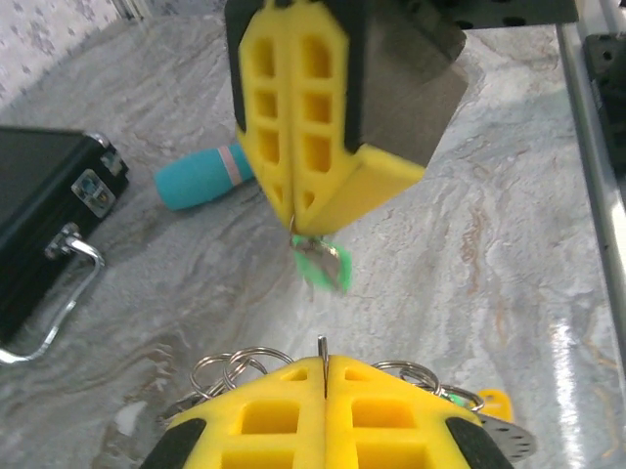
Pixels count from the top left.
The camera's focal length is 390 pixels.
What depth does the camera see the teal cylinder seen at (x=201, y=176) at, in inches?
Roughly 13.0 in

If I'm looking through this camera, how far away is the green key seen at (x=325, y=261), in inches?
Roughly 5.0 in

What is the depth value of the yellow key seen at (x=493, y=402), in inches?
Roughly 8.7 in

How far does the metal handle seen at (x=69, y=307) lie from the point of view of this shot, in inches?
Roughly 12.1 in

